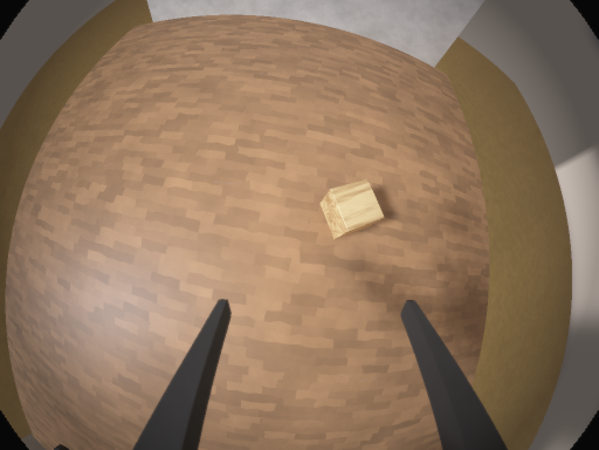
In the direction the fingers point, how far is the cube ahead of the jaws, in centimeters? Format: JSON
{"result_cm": 10.5}
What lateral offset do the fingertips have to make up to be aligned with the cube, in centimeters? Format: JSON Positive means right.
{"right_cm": 3.4}
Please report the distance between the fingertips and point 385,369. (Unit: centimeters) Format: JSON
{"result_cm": 17.4}
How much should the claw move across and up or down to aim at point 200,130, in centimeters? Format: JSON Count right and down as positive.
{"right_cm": -12.6, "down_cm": -7.0}
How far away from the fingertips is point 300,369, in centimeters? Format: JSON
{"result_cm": 13.4}
